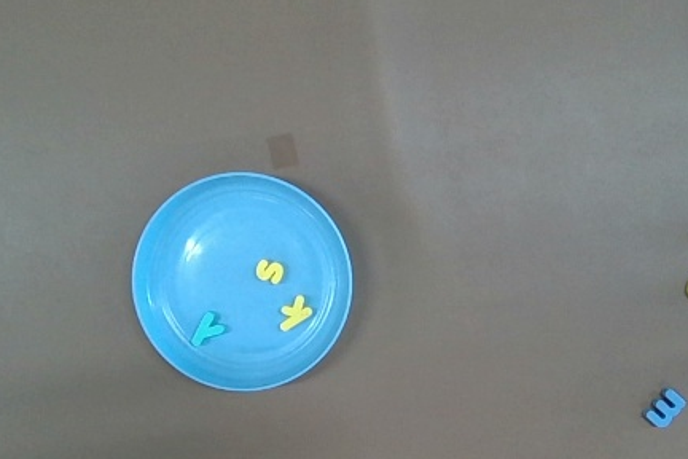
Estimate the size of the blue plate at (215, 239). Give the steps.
Physical span ≈ 19.6 cm
Edges: (132, 281), (351, 281)
Apparent span = 351 - 132 = 219 px
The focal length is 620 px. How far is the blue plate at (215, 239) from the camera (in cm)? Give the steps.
Distance = focal length × physical span / apparent span = 620 × 19.6 / 219 = 55.5 cm
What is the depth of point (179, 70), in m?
0.561
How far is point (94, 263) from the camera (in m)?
0.574
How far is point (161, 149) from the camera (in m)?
0.567
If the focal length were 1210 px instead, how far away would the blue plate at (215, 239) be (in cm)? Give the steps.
Distance = focal length × physical span / apparent span = 1210 × 19.6 / 219 = 108.3 cm
